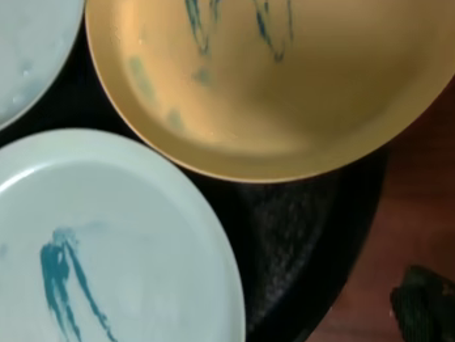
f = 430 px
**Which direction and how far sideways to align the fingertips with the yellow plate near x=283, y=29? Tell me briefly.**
About 5.4 cm to the right.

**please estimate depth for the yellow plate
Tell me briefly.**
Somewhere near 21.7 cm.

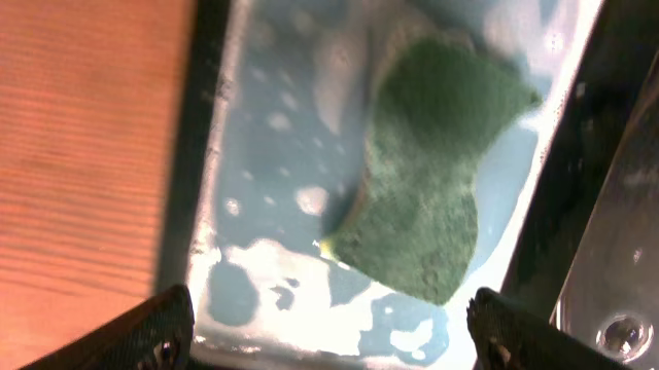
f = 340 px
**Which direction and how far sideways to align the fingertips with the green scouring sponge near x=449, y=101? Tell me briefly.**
About 5.1 cm to the right.

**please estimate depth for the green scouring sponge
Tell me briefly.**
Somewhere near 14.4 cm.

